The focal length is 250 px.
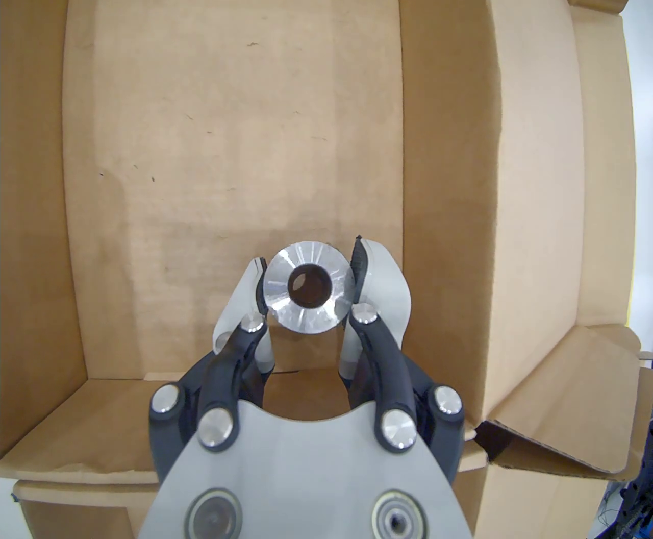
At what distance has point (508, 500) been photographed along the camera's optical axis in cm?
13.4

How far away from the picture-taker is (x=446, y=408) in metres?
0.068

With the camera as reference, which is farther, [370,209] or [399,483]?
[370,209]

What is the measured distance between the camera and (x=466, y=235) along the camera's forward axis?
114 mm

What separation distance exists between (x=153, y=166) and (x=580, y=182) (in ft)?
1.094

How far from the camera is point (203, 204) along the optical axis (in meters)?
0.143

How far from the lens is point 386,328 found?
0.086m

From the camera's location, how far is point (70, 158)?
0.128 metres

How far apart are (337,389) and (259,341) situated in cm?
8.2

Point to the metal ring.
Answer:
[286,291]

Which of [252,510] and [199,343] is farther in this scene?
[199,343]

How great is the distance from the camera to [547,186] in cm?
12.8

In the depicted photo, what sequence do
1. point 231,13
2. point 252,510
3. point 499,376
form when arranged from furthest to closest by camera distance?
point 231,13
point 499,376
point 252,510

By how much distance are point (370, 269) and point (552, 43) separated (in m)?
0.192

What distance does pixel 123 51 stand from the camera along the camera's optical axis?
0.127 meters

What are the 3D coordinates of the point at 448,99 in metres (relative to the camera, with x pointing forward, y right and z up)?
(0.118, 0.065, 0.081)

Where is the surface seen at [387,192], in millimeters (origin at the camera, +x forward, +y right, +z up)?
(159, 44, 44)

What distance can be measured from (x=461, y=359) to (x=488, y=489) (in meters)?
0.072
